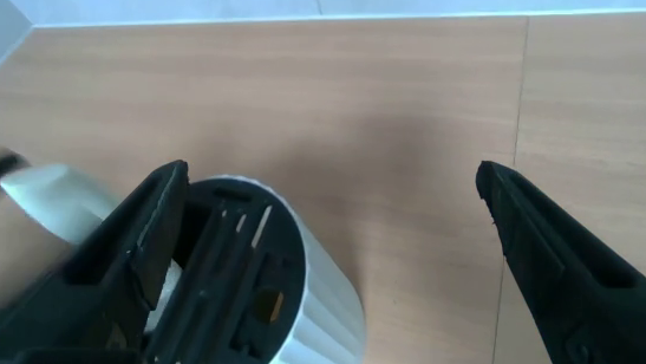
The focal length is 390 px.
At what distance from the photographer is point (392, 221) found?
1.461ft

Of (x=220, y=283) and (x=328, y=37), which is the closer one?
(x=220, y=283)

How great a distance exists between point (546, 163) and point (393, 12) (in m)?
0.333

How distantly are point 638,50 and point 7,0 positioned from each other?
122.6 cm

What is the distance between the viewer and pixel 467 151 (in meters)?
0.470

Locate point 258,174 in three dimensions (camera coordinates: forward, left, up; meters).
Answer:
(0.526, 0.090, 0.010)

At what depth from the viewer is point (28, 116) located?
0.766 m

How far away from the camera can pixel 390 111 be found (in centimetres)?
53.0

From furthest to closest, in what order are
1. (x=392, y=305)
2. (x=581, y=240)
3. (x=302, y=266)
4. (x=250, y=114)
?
(x=250, y=114), (x=392, y=305), (x=302, y=266), (x=581, y=240)

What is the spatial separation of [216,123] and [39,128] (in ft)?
1.350

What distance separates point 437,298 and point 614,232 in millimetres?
182

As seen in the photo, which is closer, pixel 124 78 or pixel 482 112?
pixel 482 112

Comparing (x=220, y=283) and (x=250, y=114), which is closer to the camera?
(x=220, y=283)

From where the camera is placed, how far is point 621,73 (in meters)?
0.478

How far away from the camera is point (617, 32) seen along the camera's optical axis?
1.682 feet

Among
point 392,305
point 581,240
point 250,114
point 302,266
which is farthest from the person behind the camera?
point 250,114

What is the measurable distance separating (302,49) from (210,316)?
1.732 feet

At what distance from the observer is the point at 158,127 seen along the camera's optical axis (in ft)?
2.089

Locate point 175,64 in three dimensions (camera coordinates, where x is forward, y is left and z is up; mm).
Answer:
(724, 283, 225)

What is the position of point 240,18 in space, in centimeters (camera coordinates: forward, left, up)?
(72.2, 15.7, 30.9)

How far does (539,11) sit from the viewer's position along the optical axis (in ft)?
1.806

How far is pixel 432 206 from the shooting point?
44.3 centimetres

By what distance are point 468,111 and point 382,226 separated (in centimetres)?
19.1
